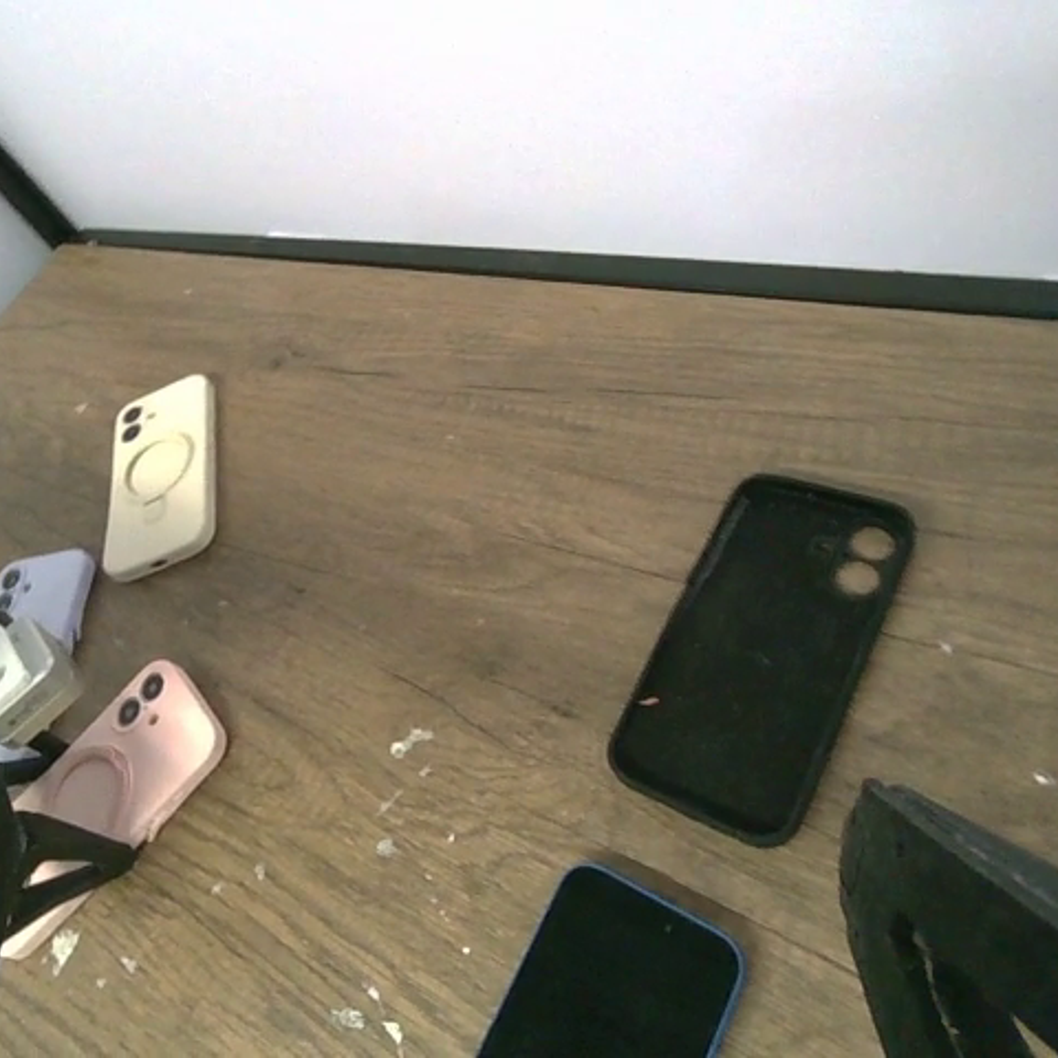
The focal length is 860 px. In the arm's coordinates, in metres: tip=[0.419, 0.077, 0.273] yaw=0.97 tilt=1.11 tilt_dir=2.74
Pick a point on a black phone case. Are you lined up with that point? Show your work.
Black phone case: pixel (735, 710)
Spot straight below the gripper: (717, 1053)
Error right in the image ≈ 0.029 m
Error up in the image ≈ 0.115 m
Image right, in the arm's axes = (cos(yaw), sin(yaw)) = (cos(0.97), sin(0.97)) = (0.565, 0.825)
Image up, in the arm's axes = (-sin(yaw), cos(yaw)) = (-0.825, 0.565)
Move = error right · image right + error up · image up = 0.029 · (0.565, 0.825) + 0.115 · (-0.825, 0.565) = (-0.078, 0.089) m
New position = tip + move = (0.419, 0.077) + (-0.078, 0.089) = (0.341, 0.166) m
Length of the move = √((-0.078)² + 0.089²) = 0.118 m
Lined up (within 0.02 m)? 0.118 ≥ 0.02, so no
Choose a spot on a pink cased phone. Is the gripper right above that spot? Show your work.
Pink cased phone: pixel (157, 739)
Spot straight below the gripper: (717, 1053)
Error right in the image ≈ -0.250 m
Error up in the image ≈ 0.142 m
Image right, in the arm's axes = (cos(yaw), sin(yaw)) = (cos(0.97), sin(0.97)) = (0.565, 0.825)
Image up, in the arm's axes = (-sin(yaw), cos(yaw)) = (-0.825, 0.565)
Move = error right · image right + error up · image up = -0.250 · (0.565, 0.825) + 0.142 · (-0.825, 0.565) = (-0.258, -0.126) m
New position = tip + move = (0.419, 0.077) + (-0.258, -0.126) = (0.161, -0.049) m
Length of the move = √((-0.258)² + (-0.126)²) = 0.287 m
Lined up (within 0.02 m)? 0.287 ≥ 0.02, so no
